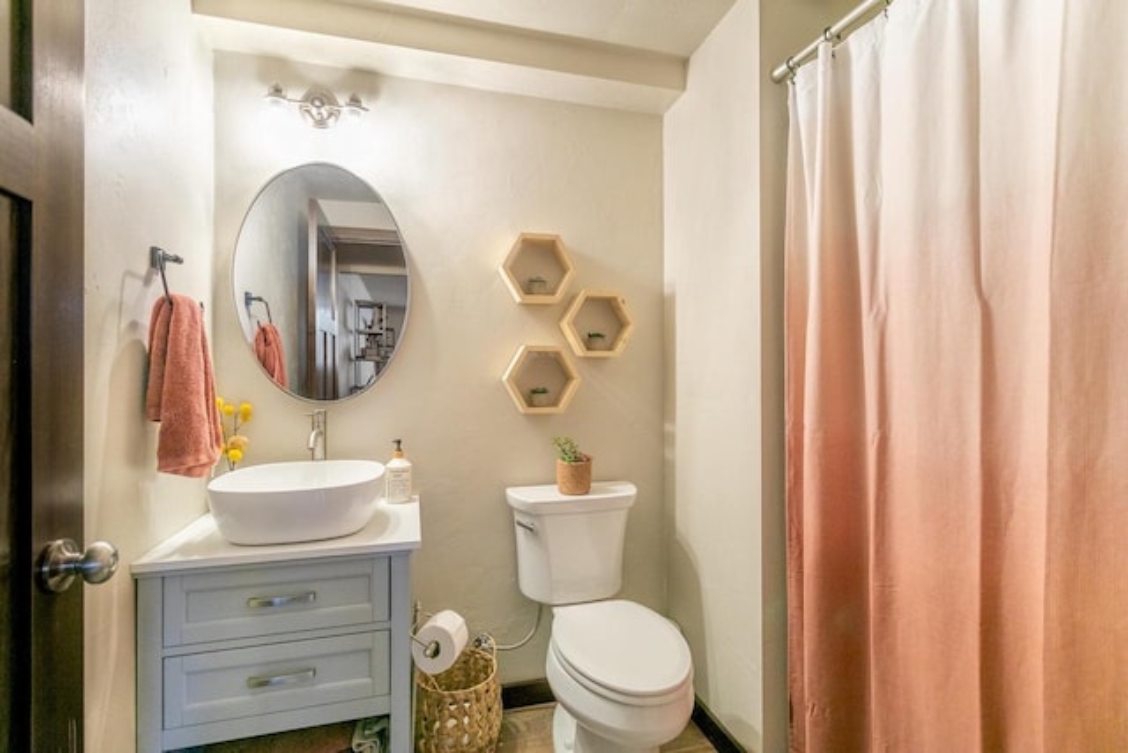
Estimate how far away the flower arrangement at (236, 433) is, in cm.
159.3
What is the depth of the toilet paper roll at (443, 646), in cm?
138.4
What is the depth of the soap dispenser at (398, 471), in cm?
162.9
